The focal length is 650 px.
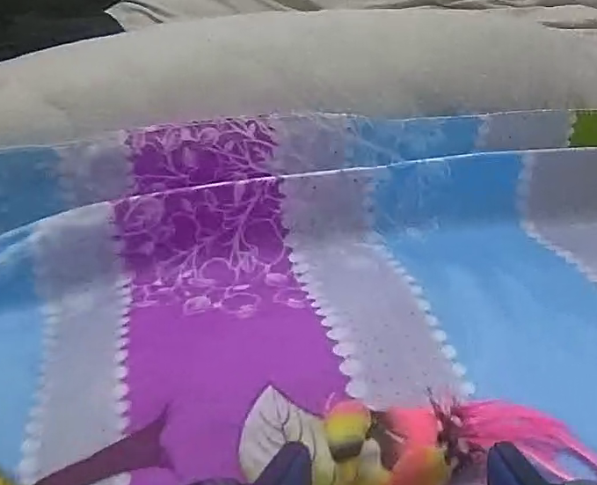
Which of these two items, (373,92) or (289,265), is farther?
(373,92)

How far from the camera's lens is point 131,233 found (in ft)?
0.978

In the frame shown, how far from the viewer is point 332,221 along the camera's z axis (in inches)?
12.23

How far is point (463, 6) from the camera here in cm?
66.1

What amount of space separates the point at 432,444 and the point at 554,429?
0.044 m

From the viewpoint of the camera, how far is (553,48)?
39.9cm

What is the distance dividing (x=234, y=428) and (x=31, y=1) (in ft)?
2.082

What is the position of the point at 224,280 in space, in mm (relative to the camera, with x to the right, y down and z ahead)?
(-33, 16, 286)

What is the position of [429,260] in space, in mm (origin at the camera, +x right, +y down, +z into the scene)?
(58, 8, 287)

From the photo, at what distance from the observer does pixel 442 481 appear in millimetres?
174

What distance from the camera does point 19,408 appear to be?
0.725ft

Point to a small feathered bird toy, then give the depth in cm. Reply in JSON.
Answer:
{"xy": [389, 461], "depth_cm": 17.3}

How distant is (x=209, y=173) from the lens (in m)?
0.328

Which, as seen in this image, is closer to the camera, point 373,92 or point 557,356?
point 557,356

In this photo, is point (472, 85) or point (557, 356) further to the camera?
point (472, 85)

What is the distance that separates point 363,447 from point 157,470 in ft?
0.210

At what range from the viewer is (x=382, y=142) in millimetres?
339

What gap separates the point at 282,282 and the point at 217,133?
10.1 cm
